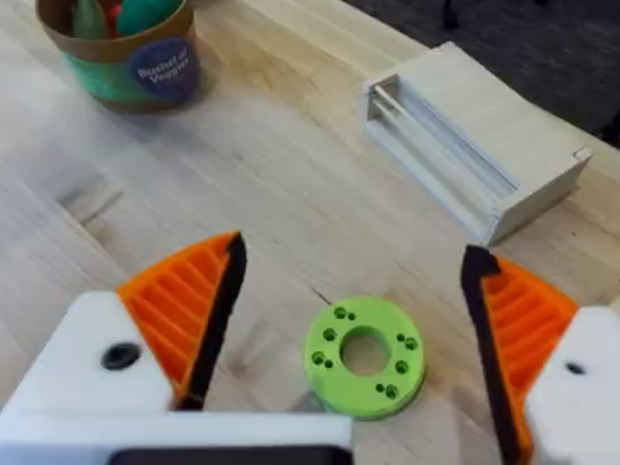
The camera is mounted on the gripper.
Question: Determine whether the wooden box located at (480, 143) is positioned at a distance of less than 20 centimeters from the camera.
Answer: no

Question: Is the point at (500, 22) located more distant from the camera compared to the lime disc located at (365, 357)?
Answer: yes

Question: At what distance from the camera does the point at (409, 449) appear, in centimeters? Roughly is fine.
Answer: 34 centimeters

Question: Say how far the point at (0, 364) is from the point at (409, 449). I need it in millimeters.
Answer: 308 millimeters

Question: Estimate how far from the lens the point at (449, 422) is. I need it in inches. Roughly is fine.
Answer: 14 inches

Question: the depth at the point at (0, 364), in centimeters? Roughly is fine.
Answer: 39 centimeters

